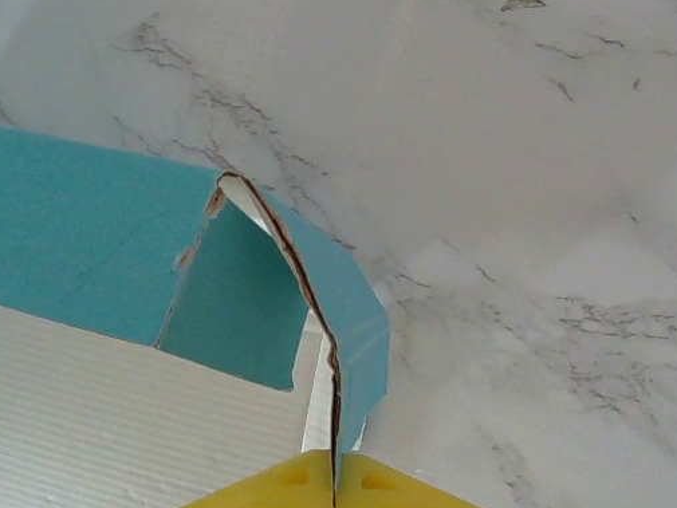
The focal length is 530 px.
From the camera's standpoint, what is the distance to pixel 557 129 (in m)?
0.191

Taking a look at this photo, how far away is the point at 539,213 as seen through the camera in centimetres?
19.4

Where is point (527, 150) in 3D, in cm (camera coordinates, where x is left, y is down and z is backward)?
(-6.8, -3.7, -19.3)

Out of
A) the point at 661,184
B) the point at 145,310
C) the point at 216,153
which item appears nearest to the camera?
the point at 145,310

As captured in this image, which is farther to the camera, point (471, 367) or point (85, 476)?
point (85, 476)

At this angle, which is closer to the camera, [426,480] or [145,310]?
[145,310]

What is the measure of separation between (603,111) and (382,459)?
0.504 feet

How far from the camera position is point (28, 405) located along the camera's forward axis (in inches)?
9.29

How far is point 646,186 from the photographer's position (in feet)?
0.614

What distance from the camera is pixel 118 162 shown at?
3.23 inches

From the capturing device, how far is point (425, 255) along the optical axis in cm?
20.1

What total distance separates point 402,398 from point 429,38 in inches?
5.37

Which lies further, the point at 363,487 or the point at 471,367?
the point at 471,367

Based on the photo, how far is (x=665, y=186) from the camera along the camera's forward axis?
0.610 feet

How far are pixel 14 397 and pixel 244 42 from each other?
0.621 ft

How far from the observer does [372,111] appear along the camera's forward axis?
20.2 cm

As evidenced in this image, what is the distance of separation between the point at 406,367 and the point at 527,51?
124 mm

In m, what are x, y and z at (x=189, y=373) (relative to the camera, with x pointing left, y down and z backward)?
(0.063, 0.051, -0.220)

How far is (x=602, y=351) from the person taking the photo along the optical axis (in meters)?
0.192

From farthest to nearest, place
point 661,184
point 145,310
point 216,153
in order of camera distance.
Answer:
point 216,153, point 661,184, point 145,310

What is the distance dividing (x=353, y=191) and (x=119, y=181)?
131mm

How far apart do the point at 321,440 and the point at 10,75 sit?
205 mm

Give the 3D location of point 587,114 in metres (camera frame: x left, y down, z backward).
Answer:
(-0.088, -0.049, -0.189)
